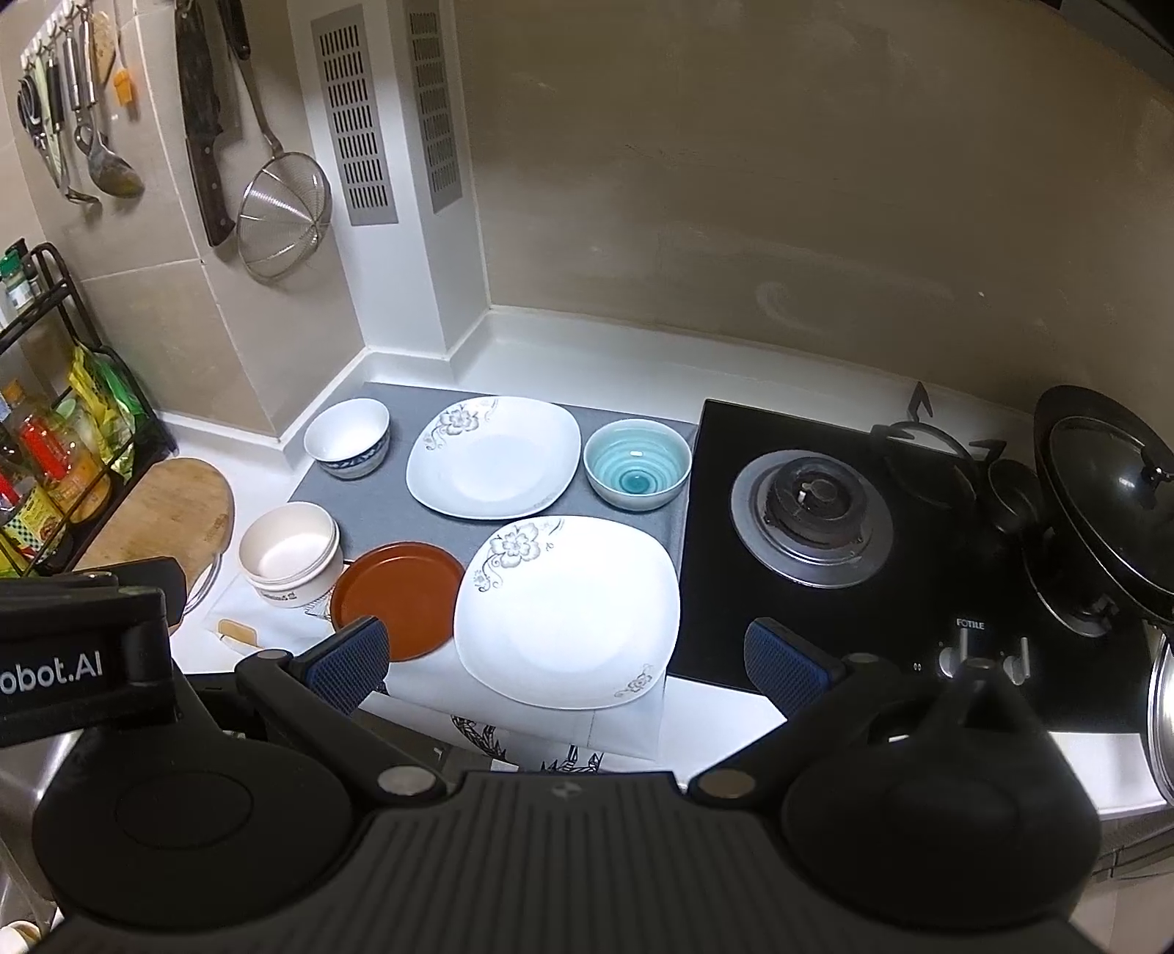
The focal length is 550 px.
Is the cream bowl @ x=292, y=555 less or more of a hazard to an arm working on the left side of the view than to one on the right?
More.
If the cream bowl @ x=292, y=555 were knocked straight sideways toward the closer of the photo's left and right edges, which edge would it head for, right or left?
Left.
